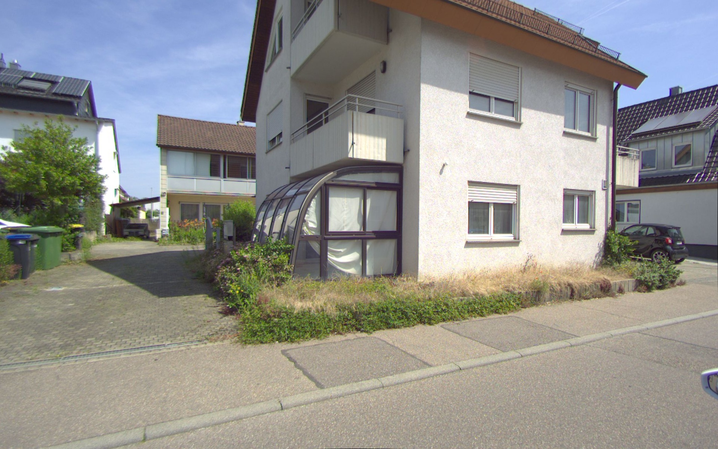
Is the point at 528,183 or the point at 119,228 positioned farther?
the point at 119,228

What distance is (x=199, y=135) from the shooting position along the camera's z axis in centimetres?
2390

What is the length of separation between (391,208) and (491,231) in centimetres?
252

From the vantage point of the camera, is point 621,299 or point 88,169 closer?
point 621,299

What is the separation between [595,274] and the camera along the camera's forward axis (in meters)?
8.50

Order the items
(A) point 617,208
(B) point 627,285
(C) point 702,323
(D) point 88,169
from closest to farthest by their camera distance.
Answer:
1. (C) point 702,323
2. (B) point 627,285
3. (D) point 88,169
4. (A) point 617,208

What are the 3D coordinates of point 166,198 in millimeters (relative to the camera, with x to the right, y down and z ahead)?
(-12601, -1791, 23809)

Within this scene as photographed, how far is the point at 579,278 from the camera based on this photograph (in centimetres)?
815

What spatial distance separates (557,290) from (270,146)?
29.7 ft

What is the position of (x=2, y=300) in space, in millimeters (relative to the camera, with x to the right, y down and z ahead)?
(-5753, 1132, 5899)

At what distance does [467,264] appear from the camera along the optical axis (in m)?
8.07

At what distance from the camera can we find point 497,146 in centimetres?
850

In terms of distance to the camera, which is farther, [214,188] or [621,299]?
[214,188]

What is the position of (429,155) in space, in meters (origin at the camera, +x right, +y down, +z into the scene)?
(1.38, -1.40, 7.52)

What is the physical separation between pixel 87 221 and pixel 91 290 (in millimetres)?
14127

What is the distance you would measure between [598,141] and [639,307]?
5.20 metres

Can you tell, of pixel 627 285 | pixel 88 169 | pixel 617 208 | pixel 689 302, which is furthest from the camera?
pixel 617 208

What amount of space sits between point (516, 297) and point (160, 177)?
2163 centimetres

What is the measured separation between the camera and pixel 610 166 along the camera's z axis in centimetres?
1049

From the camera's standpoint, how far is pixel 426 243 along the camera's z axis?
7.55m

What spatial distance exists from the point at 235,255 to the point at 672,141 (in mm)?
24077

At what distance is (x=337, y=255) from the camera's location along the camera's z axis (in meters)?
7.38

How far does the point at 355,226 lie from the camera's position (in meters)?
7.45
